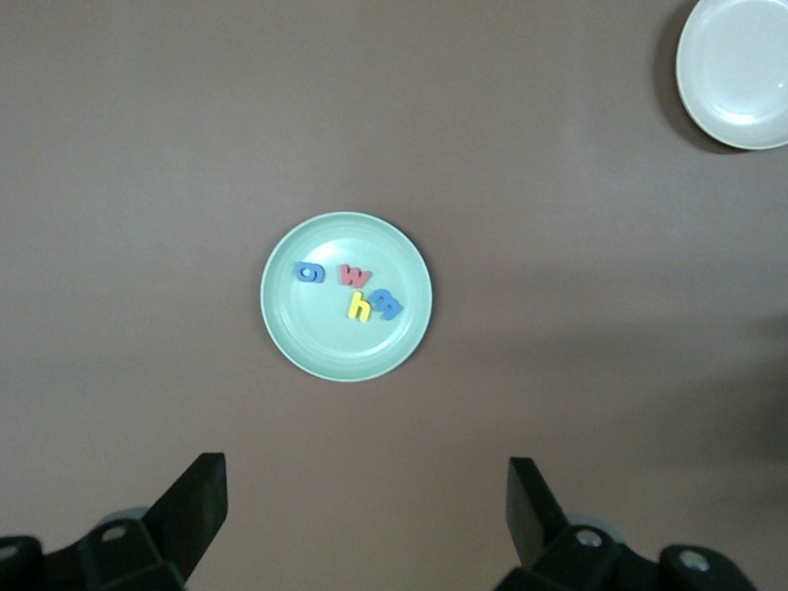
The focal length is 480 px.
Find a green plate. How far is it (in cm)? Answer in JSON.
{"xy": [345, 355], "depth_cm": 58.3}
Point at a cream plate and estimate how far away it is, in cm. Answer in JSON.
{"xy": [738, 67], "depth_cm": 55.4}
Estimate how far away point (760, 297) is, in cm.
59.4
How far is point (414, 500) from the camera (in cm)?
61.8
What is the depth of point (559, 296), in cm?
58.8
